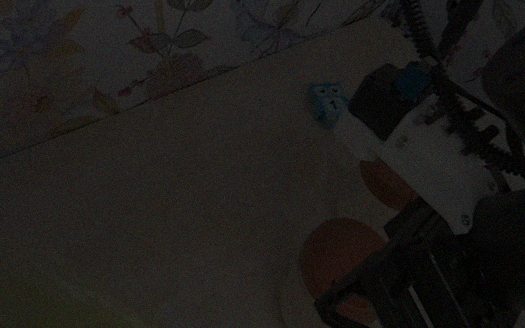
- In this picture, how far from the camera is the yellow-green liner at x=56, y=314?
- 8.1 in or so.
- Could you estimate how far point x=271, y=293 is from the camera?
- 19.6 in or so.
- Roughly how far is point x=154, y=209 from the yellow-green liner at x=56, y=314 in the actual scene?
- My estimate is 12.4 in.
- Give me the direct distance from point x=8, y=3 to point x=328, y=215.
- Looks like 16.0 in.
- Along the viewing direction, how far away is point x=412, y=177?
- Close to 10.4 in.
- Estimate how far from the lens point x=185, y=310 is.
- That's 18.4 in.
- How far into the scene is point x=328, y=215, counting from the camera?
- It's about 22.2 in away.
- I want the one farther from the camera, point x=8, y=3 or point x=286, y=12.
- Point x=286, y=12 is further.
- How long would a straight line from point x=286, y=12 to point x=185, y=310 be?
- Close to 16.3 in.
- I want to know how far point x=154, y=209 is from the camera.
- The camera is 20.4 in from point x=154, y=209.
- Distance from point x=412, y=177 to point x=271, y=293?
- I'd say 10.7 in.
